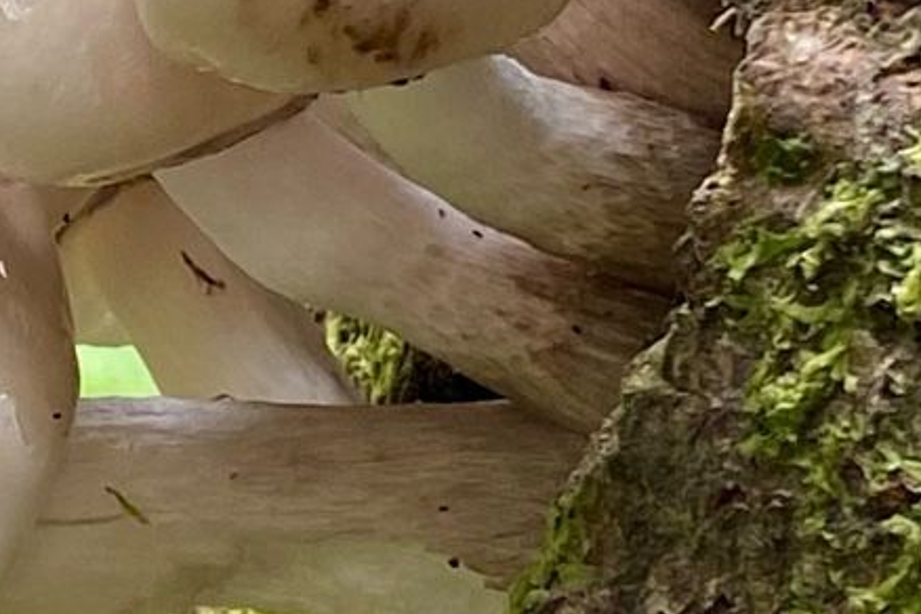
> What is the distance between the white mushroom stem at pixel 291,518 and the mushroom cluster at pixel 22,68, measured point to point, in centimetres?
4.6 cm
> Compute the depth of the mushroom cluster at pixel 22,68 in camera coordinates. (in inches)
About 9.8 in from the camera.
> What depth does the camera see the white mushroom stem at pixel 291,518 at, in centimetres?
Estimated at 28.1 cm.
